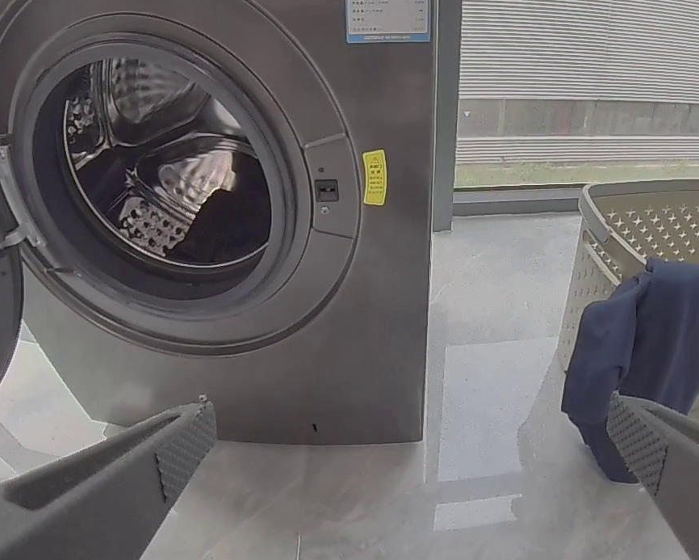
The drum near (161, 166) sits 26.6 in from the camera.
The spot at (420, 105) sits 12.7 in from the camera.
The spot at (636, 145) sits 43.8 in from the camera.
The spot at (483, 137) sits 44.5 in from the camera.
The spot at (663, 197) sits 23.6 in from the camera.
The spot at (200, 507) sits 24.2 in from the camera.
